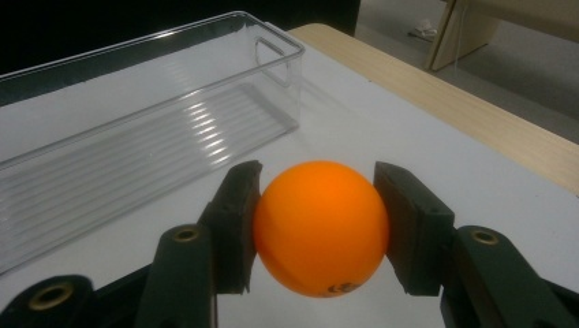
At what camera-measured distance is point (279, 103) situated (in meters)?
0.237

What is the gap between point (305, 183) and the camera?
71 millimetres

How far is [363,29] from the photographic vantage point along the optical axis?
201.2cm

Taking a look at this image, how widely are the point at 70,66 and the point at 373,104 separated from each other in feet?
0.843

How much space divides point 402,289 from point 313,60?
0.268m

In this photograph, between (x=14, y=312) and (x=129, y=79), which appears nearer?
(x=14, y=312)

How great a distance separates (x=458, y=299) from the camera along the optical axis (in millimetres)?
63

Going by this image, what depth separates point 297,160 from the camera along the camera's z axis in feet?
0.798

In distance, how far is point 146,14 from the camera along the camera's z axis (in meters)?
0.959

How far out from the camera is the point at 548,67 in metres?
1.573

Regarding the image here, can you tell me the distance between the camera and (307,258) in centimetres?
6.6

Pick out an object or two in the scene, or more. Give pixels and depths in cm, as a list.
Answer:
- orange ball (321, 226): 6.4 cm

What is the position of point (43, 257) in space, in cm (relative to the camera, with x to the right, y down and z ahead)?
(-15.7, 6.0, 18.8)

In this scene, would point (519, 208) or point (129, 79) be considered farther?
point (129, 79)

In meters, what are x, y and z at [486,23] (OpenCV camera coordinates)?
(1.088, -0.769, 1.618)

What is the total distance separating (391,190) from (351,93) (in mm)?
241

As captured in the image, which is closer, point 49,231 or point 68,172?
point 49,231
